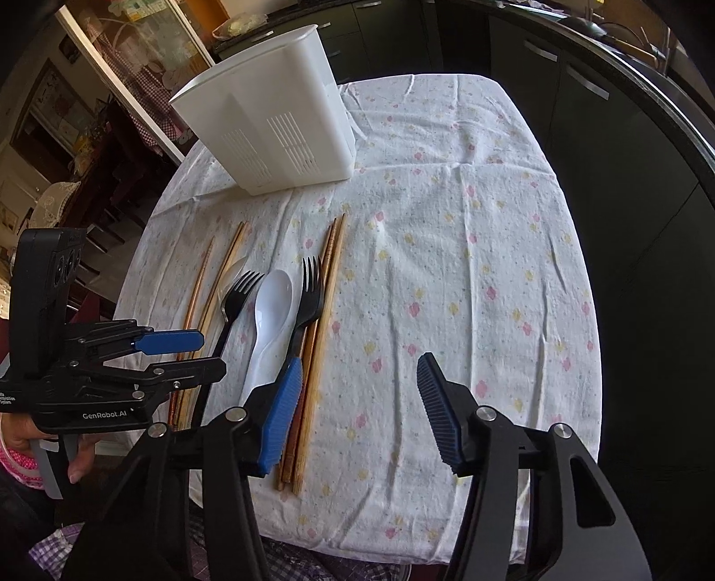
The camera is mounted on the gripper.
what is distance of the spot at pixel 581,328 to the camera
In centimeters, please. 15.5 centimeters.
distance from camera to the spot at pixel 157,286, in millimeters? Its depth is about 292 millimeters.
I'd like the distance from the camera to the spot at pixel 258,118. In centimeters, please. Close to 19.0 centimeters.
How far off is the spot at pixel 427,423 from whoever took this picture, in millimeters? 164 millimeters, roughly.
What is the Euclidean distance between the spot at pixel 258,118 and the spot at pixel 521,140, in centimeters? I'd say 27.4 centimeters.
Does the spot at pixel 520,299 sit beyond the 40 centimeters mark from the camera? No
